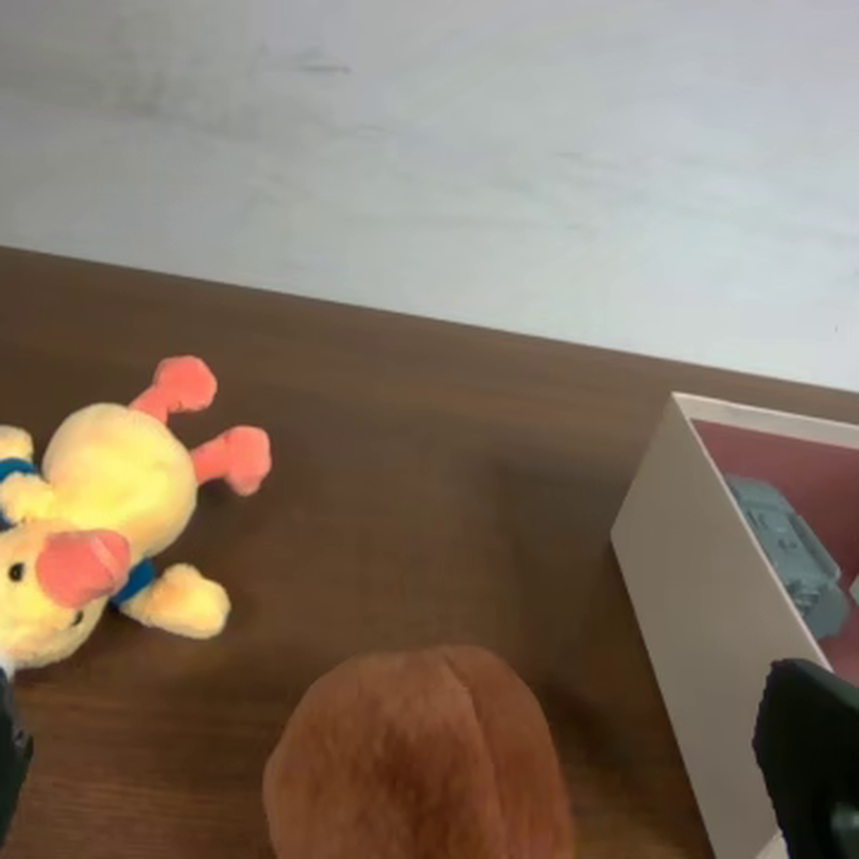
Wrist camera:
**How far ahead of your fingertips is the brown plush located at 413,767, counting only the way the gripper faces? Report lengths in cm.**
6.2 cm

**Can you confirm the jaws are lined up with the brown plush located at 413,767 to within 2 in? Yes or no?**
no

